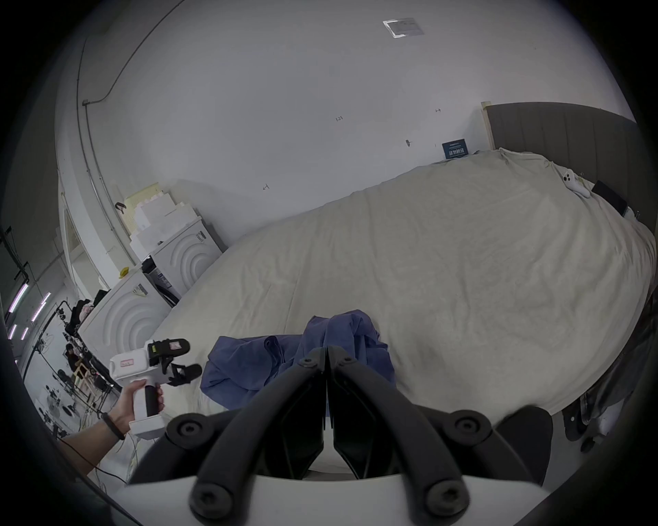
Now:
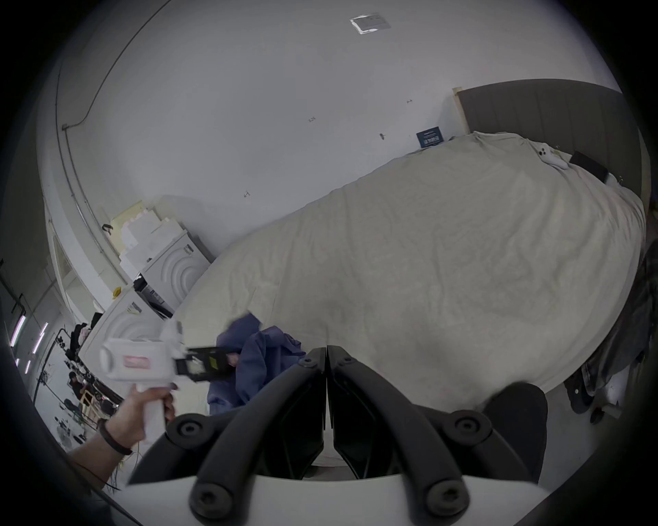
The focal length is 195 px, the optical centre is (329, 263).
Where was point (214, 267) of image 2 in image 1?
[225, 258]
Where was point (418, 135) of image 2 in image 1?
[444, 145]
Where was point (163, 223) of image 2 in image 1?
[177, 207]
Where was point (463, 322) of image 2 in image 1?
[487, 343]
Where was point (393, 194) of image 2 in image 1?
[418, 203]
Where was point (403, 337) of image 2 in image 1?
[427, 352]
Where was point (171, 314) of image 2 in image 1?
[177, 300]
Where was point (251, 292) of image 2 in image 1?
[265, 288]
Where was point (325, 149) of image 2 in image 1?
[350, 150]
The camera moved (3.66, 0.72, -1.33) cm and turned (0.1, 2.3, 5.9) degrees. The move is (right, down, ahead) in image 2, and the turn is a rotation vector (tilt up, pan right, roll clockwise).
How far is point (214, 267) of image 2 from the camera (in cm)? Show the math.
In image 1: (225, 258)
Lens distortion: too large to triangulate
Estimated depth: about 110.3 cm
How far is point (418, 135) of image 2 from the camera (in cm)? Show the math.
In image 1: (444, 145)
Lens distortion: too large to triangulate
Estimated depth: about 99.4 cm
